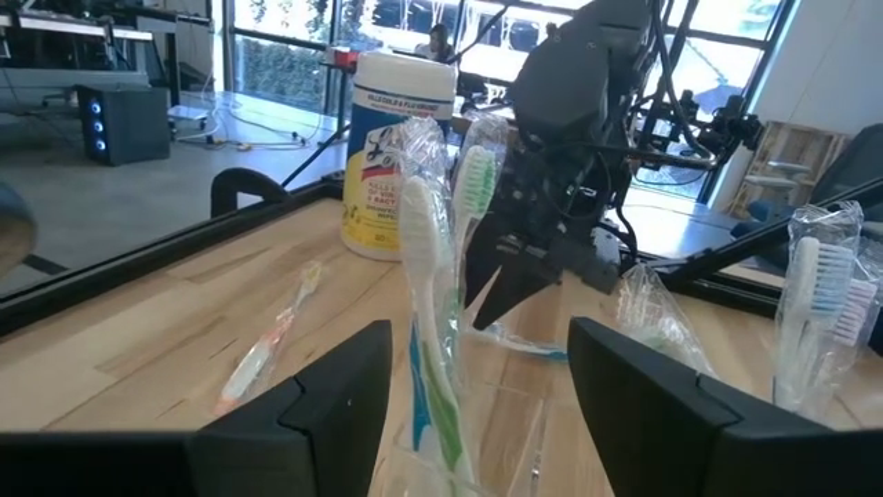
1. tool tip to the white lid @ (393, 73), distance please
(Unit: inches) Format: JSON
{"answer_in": 14.8}
